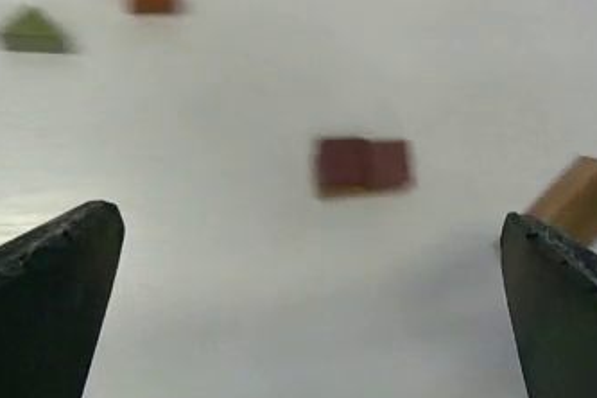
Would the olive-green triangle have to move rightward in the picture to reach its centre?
yes
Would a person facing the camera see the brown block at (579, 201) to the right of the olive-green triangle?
no
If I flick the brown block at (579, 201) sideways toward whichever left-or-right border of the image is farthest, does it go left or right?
left
